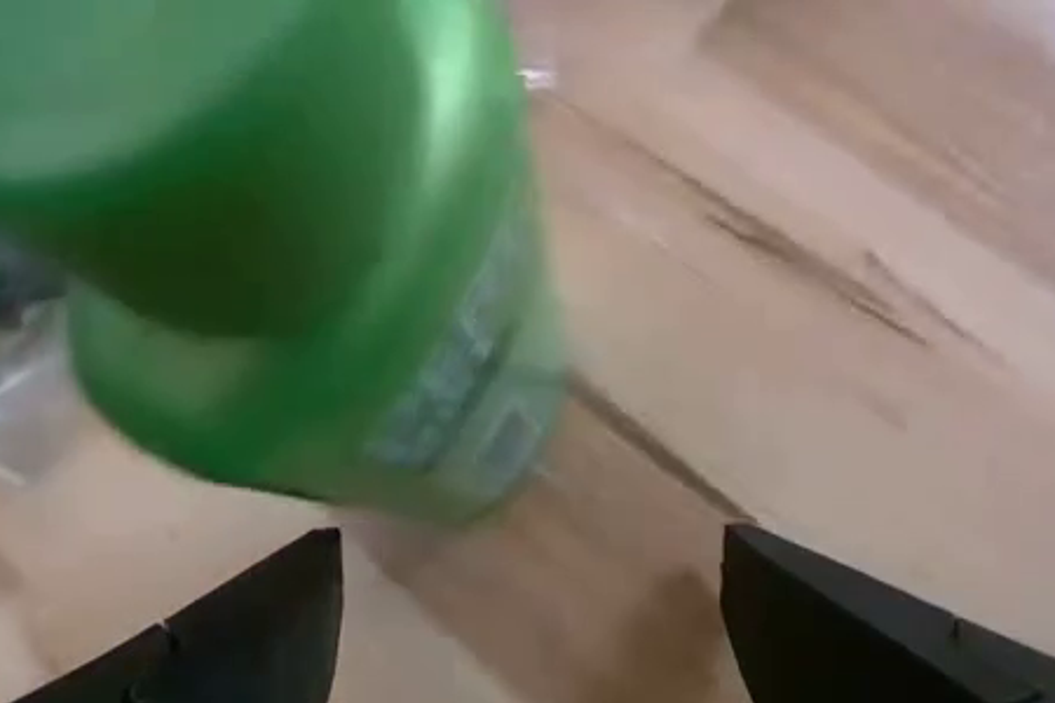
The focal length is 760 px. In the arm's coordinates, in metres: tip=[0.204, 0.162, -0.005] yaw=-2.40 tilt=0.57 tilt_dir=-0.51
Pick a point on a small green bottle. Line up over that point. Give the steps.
Small green bottle: pixel (294, 258)
Going straight down, the gripper lands at: (559, 555)
Offset right in the image ≈ -0.007 m
Offset up in the image ≈ 0.016 m
Image right, in the arm's axes = (cos(yaw), sin(yaw)) = (cos(-2.40), sin(-2.40)) = (-0.737, -0.675)
Image up, in the arm's axes = (-sin(yaw), cos(yaw)) = (0.675, -0.737)
Move = offset right × image right + offset up × image up = -0.007 × (-0.737, -0.675) + 0.016 × (0.675, -0.737) = (0.016, -0.007) m
New position = tip + move = (0.204, 0.162) + (0.016, -0.007) = (0.220, 0.155) m
Length of the move = √(0.016² + (-0.007)²) = 0.017 m
Lined up before moving (within 0.02 m)? 0.017 < 0.02, so yes
